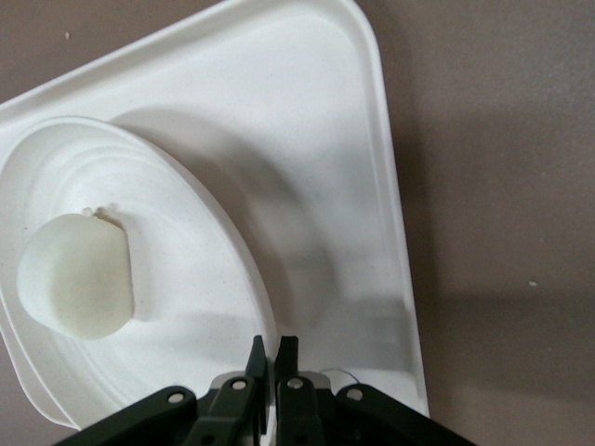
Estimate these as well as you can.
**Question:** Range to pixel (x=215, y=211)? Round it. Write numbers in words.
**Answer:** Sixteen centimetres.

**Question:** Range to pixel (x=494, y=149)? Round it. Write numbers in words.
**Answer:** Twelve centimetres.

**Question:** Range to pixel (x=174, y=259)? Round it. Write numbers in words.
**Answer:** Nineteen centimetres.

